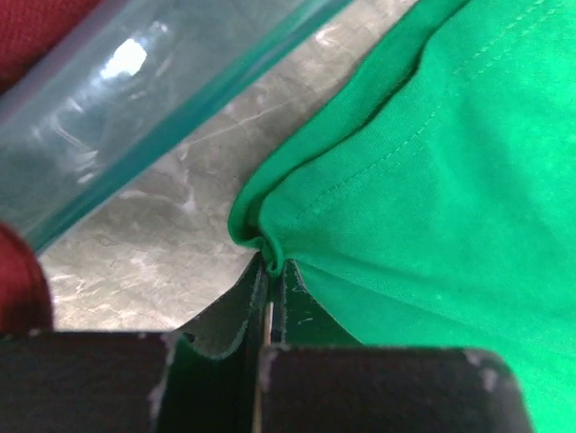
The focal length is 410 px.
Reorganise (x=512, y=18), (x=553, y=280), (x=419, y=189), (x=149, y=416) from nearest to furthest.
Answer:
(x=149, y=416) → (x=512, y=18) → (x=419, y=189) → (x=553, y=280)

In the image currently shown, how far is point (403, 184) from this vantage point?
142mm

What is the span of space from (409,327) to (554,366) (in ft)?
0.276

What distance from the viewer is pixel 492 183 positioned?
0.146m

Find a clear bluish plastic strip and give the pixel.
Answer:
[169, 74]

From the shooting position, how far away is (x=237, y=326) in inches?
3.27

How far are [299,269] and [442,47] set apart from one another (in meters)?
0.088

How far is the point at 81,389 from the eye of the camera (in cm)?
3.1

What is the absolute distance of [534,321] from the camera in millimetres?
178

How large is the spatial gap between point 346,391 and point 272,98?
10.7 cm

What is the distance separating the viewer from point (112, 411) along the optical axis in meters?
0.030

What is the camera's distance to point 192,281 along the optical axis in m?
0.158

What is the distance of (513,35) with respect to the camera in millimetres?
121

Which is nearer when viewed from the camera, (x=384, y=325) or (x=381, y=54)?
(x=381, y=54)

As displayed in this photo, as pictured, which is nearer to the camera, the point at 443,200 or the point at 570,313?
the point at 443,200

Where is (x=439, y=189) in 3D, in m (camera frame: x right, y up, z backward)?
(0.053, 0.010, -0.144)

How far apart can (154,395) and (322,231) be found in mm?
118

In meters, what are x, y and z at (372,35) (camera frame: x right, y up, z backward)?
(0.025, 0.053, -0.120)
